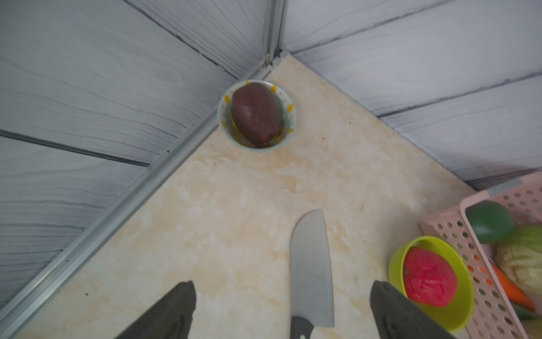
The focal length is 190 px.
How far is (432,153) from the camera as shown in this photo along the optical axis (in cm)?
39.6

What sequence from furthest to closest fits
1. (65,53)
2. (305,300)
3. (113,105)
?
1. (305,300)
2. (113,105)
3. (65,53)

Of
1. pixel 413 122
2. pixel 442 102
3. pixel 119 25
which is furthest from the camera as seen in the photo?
pixel 413 122

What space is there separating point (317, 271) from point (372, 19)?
0.381 m

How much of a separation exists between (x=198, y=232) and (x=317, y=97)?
12.69 inches

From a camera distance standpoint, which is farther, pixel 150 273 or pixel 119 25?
pixel 150 273

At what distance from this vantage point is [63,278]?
0.237 meters

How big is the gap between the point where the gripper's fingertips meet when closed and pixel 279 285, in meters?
0.196

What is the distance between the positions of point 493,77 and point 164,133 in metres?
0.508

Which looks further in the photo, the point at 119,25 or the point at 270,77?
the point at 270,77

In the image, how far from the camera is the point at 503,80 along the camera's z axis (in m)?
0.269

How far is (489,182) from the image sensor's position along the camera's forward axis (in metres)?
0.369

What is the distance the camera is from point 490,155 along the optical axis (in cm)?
33.8

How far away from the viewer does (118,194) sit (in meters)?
0.305

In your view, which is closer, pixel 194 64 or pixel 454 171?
pixel 194 64

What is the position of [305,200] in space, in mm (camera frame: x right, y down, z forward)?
(47, 35, 313)

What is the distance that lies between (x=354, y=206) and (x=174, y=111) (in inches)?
13.29

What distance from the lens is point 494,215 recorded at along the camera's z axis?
0.976 feet

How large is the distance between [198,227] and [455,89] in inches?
17.66

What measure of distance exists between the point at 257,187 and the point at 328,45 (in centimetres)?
29.1

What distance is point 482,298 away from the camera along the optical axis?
0.835 feet

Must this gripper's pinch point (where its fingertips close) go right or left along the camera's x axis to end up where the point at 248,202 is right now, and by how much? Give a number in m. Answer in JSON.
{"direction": "left", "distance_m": 0.044}

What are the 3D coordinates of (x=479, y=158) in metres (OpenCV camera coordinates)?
(0.375, -0.035, 0.351)

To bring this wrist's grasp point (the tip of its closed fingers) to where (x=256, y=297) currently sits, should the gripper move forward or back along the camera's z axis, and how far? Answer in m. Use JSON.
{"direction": "forward", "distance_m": 0.164}

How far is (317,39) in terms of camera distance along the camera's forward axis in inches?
14.54

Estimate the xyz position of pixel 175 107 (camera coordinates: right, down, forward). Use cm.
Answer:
(-16.7, -10.9, 31.1)

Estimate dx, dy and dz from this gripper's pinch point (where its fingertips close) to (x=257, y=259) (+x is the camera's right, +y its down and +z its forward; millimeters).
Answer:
(-28, 59, 179)
